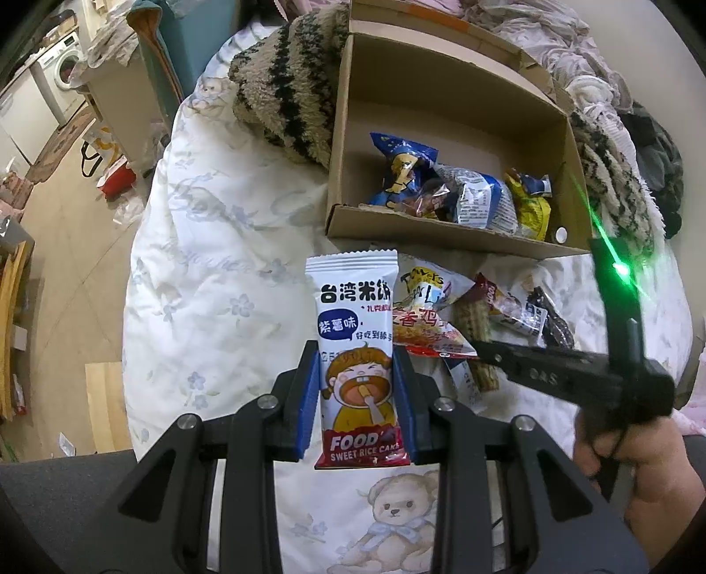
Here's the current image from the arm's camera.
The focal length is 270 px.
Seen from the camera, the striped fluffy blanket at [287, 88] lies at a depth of 233 millimetres.
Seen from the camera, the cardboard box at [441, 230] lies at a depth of 198 millimetres.
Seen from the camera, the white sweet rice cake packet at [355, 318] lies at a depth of 115 millimetres.
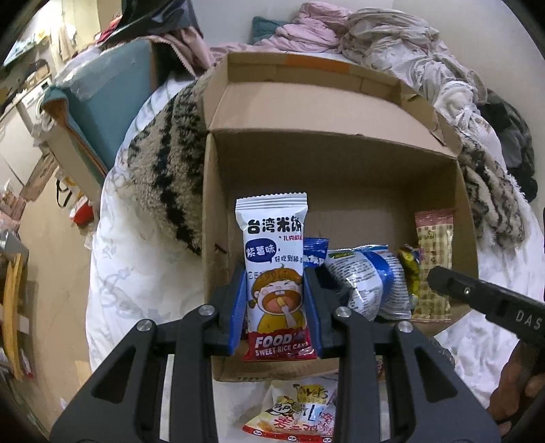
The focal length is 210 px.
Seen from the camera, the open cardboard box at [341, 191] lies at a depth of 261 millimetres.
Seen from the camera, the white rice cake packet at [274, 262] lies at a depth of 111 millimetres.
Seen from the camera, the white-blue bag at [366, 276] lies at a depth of 182 millimetres.
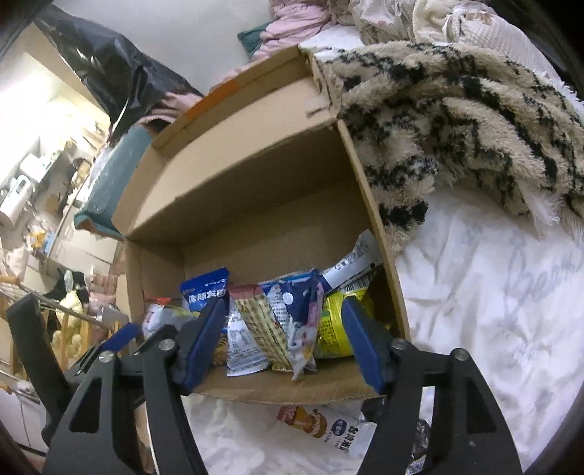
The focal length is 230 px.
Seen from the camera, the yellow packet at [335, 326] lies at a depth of 160 millimetres.
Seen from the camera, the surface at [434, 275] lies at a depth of 185 millimetres.
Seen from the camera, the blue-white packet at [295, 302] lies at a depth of 167 millimetres.
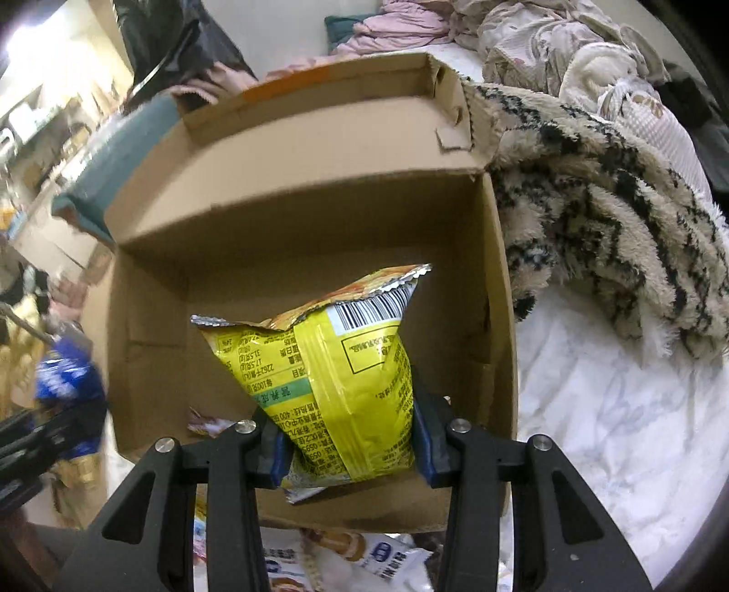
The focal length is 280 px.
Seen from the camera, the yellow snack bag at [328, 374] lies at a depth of 80 millimetres.
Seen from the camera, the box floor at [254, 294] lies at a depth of 253 millimetres.
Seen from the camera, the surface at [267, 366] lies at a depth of 82 millimetres.
